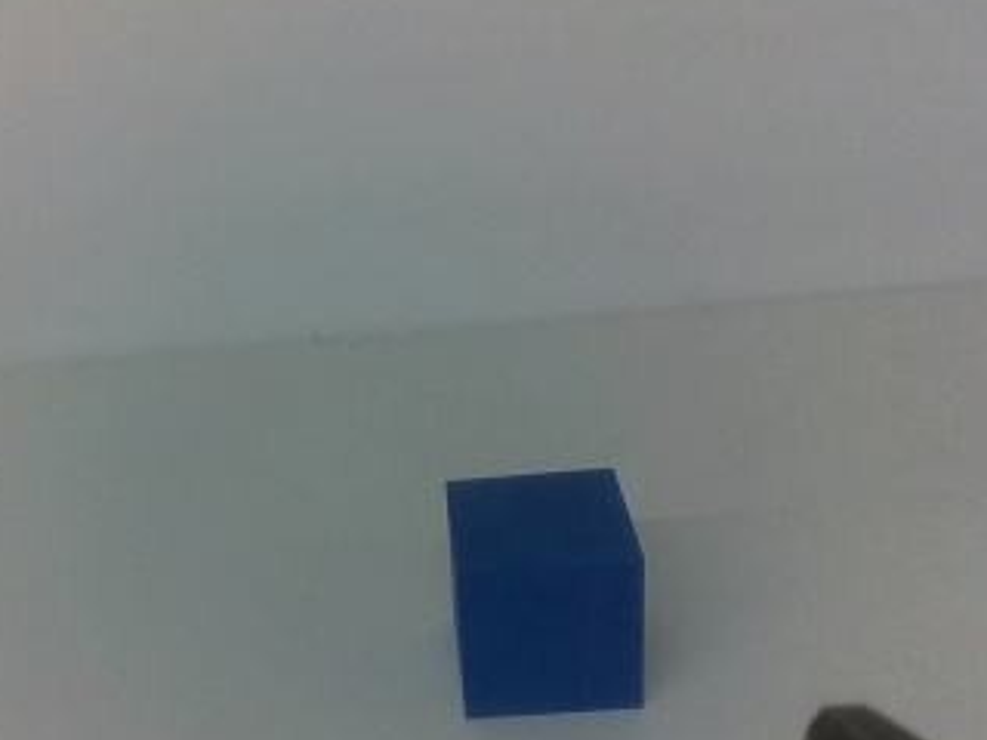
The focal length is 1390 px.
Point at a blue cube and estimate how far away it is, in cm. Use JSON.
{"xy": [541, 528], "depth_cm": 38.3}
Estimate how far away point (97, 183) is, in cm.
60.3
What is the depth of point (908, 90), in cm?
57.6
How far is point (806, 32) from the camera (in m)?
0.565
